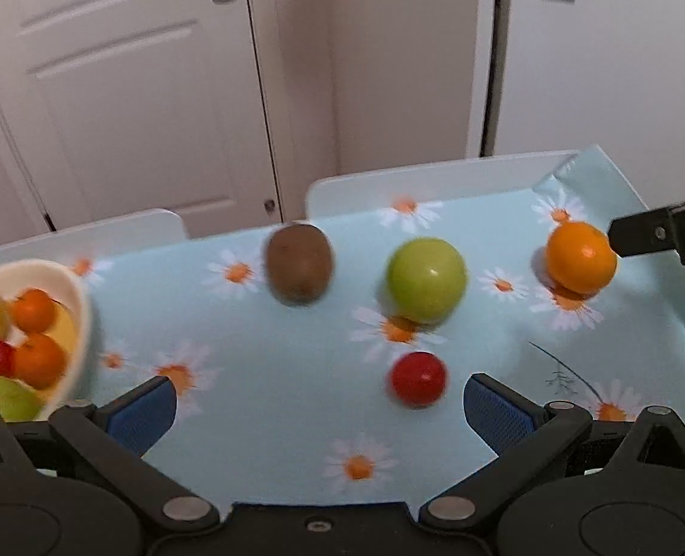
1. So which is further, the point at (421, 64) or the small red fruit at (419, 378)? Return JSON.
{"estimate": "point at (421, 64)"}
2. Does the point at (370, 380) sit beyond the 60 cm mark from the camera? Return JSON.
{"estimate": false}
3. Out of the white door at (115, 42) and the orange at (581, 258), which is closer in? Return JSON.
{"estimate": "orange"}
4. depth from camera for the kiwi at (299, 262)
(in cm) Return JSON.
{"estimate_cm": 30.8}
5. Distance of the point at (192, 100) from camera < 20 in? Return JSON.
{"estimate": false}
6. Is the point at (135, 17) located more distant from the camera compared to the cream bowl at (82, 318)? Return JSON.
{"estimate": true}
